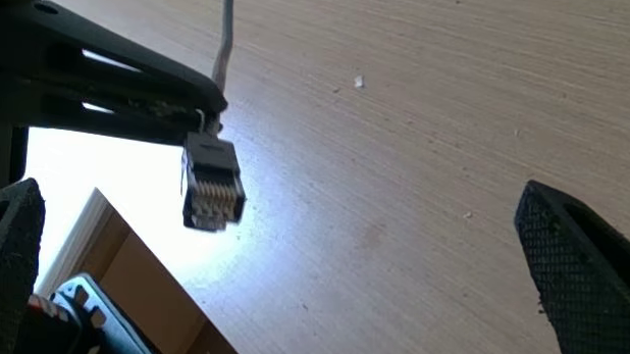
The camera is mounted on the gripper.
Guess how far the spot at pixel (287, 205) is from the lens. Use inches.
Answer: 20.5 in.
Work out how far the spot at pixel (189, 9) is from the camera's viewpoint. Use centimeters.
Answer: 75.5 cm.
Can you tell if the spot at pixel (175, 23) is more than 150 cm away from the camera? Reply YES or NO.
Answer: NO.
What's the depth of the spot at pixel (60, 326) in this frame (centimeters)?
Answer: 61.8 cm.
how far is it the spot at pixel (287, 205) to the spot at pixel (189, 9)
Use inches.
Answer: 13.4 in.
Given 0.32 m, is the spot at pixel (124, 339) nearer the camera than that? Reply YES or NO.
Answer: NO.
